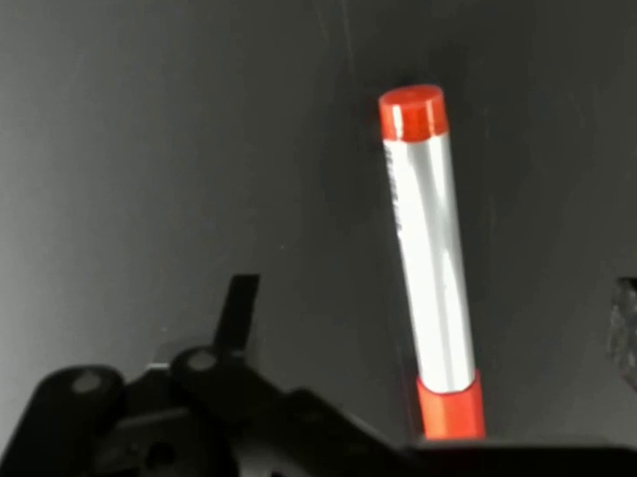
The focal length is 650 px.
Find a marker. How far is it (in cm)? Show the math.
Pixel: (431, 257)
Endpoints: (402, 267), (462, 260)
Apparent size = √((462 - 402)² + (267 - 260)²) = 60 px
Real size ≈ 1.7 cm
Depth = focal length × real size / apparent size = 650 × 1.7 / 60 = 18.4 cm
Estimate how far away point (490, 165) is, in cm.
18.2
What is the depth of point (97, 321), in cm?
19.0
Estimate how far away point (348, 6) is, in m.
0.16
